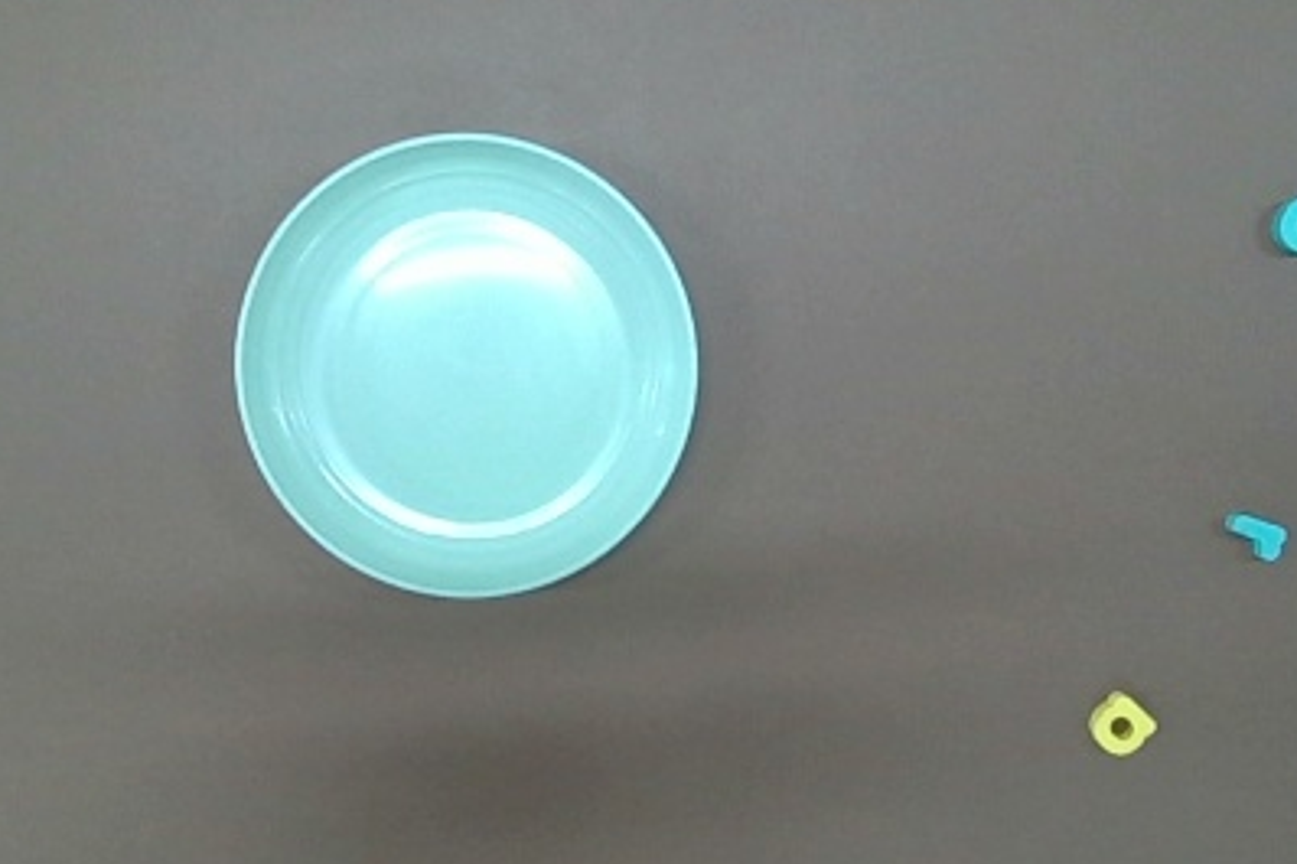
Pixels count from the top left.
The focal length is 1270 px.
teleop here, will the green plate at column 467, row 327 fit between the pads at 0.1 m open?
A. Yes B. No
B.
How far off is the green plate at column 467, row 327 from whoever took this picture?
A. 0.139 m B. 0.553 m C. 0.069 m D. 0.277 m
B.
